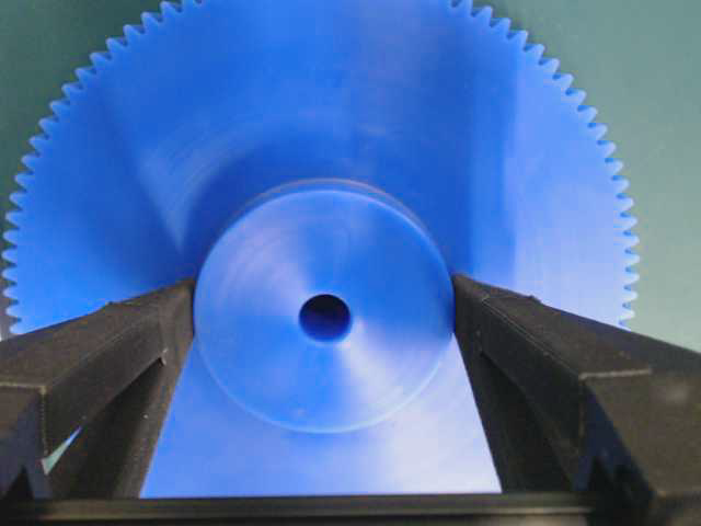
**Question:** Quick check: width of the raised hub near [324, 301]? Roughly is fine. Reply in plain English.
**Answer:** roughly 6 centimeters

